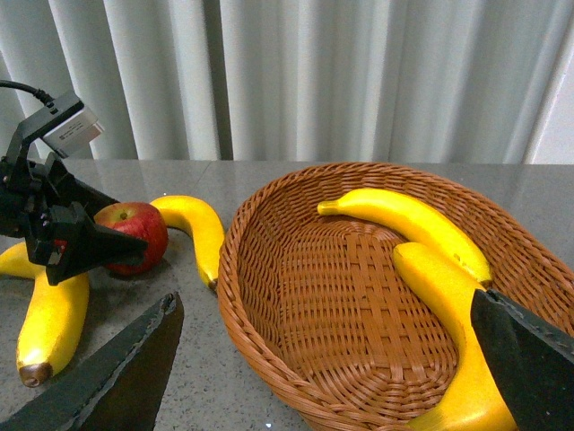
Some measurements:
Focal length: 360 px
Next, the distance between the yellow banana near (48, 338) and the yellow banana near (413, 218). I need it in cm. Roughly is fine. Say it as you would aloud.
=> Thirty-three centimetres
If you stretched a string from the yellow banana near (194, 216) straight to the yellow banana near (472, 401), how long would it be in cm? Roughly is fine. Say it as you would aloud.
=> Thirty centimetres
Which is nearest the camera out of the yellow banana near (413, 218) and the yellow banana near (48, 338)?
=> The yellow banana near (48, 338)
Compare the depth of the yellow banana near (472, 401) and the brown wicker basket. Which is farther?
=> The brown wicker basket
